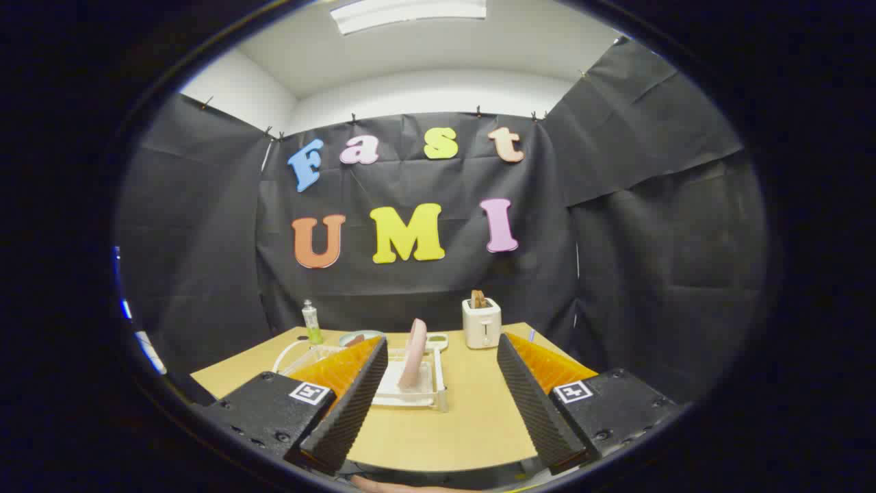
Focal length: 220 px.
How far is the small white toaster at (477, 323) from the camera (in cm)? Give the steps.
True size ≈ 13.0 cm
Edges: (462, 324), (501, 322)
Apparent size = sqrt((501 - 462)^2 + (324 - 322)^2) = 39 px
Depth = focal length * true size / apparent size = 220 * 13.0 / 39 = 73.3 cm
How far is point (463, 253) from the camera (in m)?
1.072
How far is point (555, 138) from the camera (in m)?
1.076
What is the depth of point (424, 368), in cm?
54.8
